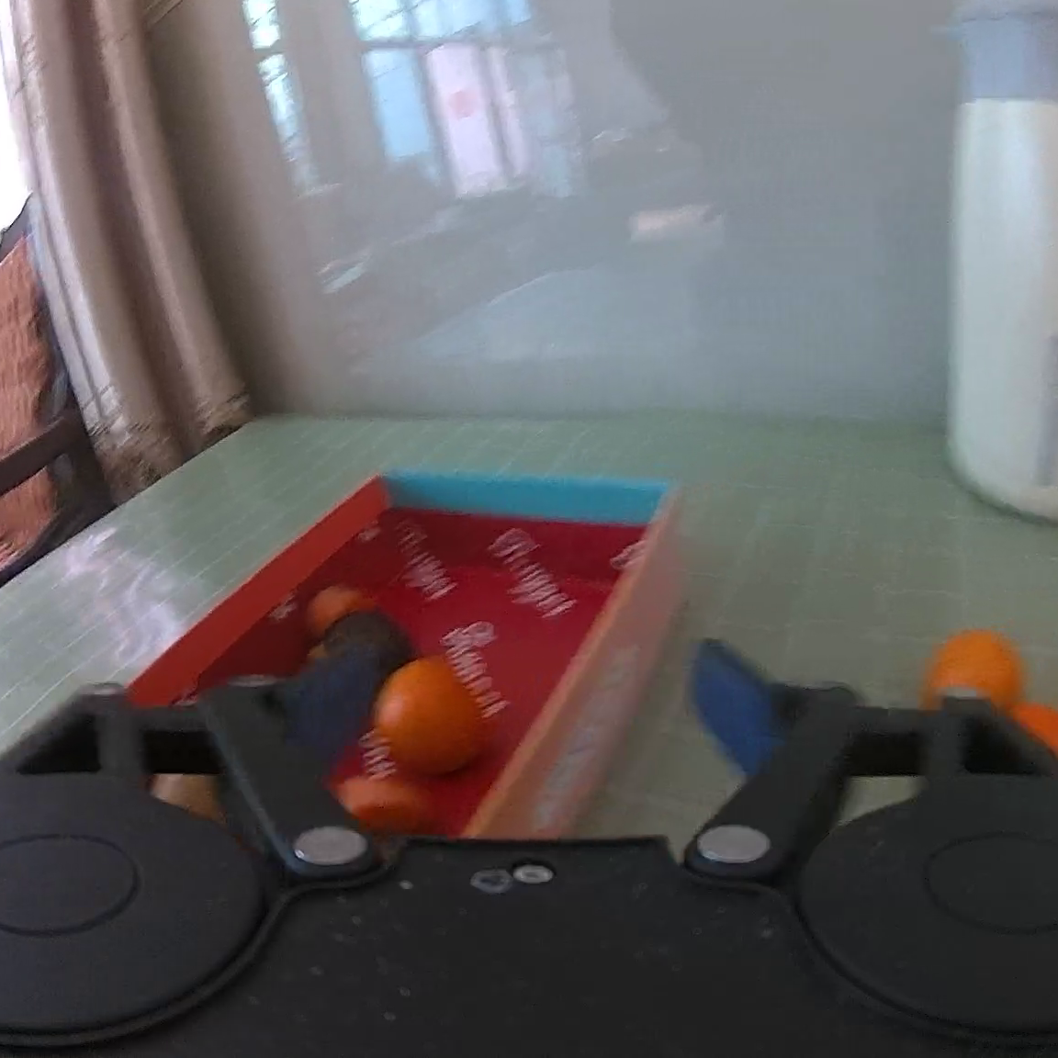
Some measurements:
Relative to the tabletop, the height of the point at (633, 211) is 14.7 centimeters.
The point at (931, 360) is 4.3 centimeters above the tabletop.
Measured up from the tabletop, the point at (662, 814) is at 0.0 centimeters.
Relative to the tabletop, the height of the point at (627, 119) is 21.3 centimeters.
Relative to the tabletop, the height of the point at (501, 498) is 4.3 centimeters.
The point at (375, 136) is 24.8 centimeters above the tabletop.
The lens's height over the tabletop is 19.2 centimeters.
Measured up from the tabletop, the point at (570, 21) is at 29.3 centimeters.
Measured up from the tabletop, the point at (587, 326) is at 6.4 centimeters.
